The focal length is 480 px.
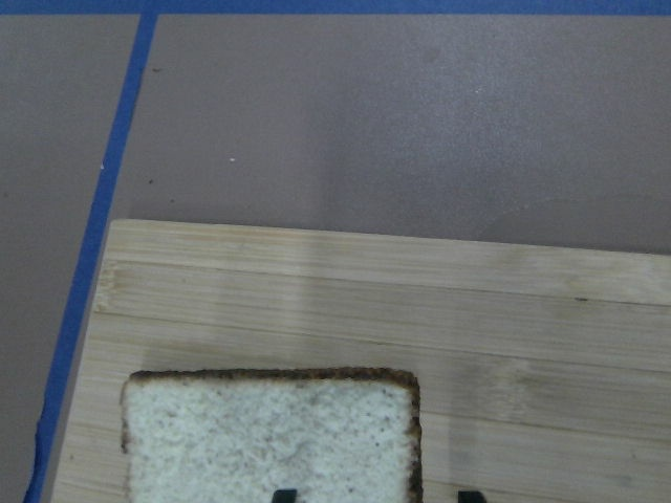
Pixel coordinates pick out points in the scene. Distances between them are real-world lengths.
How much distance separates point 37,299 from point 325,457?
16.2 centimetres

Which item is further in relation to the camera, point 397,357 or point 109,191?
point 109,191

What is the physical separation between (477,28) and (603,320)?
0.144 meters

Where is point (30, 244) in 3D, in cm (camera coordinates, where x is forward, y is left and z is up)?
(24.0, 15.2, 0.3)

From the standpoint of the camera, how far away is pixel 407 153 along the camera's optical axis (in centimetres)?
22.0

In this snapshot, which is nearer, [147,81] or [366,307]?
[366,307]

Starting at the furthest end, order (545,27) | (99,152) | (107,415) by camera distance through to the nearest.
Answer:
(99,152)
(545,27)
(107,415)

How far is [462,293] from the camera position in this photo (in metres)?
0.183

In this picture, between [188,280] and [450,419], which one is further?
[188,280]

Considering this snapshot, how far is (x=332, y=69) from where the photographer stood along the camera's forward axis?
236mm

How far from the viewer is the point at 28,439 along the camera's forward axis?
8.49 inches

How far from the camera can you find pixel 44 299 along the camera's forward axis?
0.759ft

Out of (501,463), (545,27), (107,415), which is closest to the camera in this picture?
(501,463)

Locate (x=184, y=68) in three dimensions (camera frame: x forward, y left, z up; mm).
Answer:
(250, 79, 94)

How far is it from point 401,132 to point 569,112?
0.074 metres

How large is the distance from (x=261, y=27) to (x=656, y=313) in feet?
0.717

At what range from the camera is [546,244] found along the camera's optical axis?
7.90 inches

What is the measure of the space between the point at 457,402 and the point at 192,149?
0.167 meters

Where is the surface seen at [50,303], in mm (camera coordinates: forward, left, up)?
(230, 136, -25)

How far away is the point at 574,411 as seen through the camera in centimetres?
16.8

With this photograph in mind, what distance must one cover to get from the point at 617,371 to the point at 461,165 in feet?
0.333

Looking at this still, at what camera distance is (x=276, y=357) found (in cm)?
18.9

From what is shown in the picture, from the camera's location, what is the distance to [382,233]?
21.3cm
